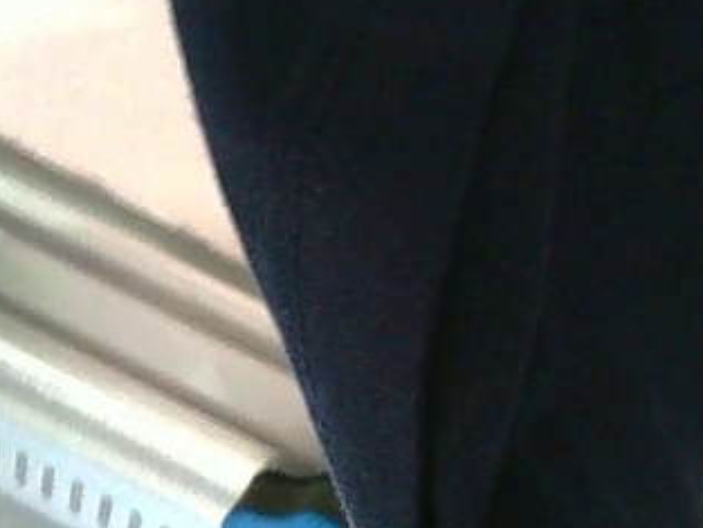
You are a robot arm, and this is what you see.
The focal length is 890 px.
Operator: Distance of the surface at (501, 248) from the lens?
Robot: approx. 0.140m
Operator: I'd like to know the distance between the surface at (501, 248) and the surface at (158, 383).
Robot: approx. 0.145m
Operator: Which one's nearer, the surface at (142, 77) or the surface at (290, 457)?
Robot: the surface at (142, 77)
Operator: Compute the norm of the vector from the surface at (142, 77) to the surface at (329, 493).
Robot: approx. 0.115m
